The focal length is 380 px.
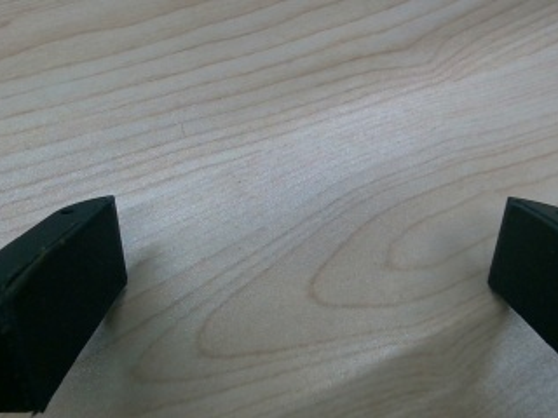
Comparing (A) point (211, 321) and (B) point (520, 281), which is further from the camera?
(A) point (211, 321)

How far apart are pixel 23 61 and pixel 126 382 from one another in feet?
0.43

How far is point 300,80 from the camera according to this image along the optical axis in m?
0.15

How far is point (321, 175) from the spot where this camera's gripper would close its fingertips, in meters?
0.03

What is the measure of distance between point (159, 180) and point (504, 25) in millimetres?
158

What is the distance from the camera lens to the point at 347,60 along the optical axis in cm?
15.2

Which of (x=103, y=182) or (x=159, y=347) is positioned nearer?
(x=159, y=347)

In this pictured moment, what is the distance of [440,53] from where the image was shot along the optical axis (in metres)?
0.15

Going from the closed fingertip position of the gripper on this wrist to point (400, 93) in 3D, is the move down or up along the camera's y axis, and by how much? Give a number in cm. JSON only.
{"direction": "up", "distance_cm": 5.2}

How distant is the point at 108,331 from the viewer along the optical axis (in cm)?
10.9

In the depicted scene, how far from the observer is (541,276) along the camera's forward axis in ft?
0.26

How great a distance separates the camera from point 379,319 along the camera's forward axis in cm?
11.2

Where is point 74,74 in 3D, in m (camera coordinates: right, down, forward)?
(-0.081, -0.053, 0.148)

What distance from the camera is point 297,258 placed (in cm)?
12.0

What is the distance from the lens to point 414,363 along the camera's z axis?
10.8cm

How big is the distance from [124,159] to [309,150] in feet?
0.21

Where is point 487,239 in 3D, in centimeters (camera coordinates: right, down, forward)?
(6.8, 1.0, 12.4)

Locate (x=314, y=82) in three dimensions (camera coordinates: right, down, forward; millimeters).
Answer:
(14, -49, 146)

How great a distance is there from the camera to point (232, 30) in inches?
6.18

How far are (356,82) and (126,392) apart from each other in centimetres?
13.0

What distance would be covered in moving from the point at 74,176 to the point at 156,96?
1.63 inches

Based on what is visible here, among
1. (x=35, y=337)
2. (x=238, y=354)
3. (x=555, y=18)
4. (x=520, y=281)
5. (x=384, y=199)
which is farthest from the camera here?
(x=555, y=18)

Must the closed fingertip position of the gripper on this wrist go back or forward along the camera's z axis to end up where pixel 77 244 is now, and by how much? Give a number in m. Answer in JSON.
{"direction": "back", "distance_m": 0.039}

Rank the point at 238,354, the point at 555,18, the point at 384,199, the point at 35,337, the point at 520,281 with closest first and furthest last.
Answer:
the point at 35,337, the point at 520,281, the point at 238,354, the point at 384,199, the point at 555,18

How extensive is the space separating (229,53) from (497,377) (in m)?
0.14

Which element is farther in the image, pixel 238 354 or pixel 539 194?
pixel 539 194

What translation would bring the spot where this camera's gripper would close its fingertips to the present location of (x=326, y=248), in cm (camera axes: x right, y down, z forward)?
(0.7, 0.5, 0.7)
